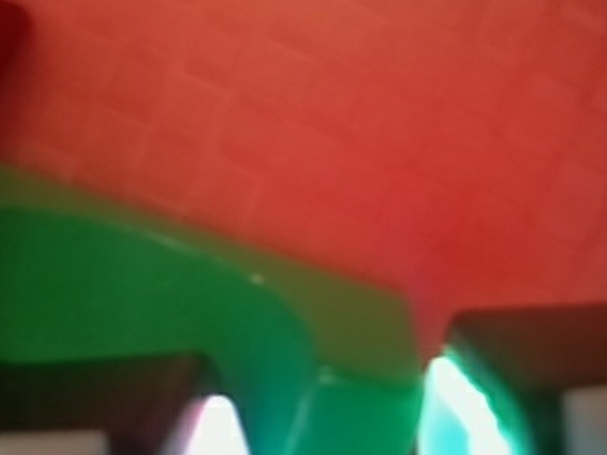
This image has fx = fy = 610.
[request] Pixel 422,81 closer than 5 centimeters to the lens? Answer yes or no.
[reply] No.
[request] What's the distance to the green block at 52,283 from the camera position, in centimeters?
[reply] About 6.9 centimeters.
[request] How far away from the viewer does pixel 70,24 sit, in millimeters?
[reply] About 77 millimeters.
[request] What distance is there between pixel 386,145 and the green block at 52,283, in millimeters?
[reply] About 42 millimeters.
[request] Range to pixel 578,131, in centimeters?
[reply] About 7.2 centimeters.
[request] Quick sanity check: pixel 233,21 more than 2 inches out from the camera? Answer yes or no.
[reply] Yes.
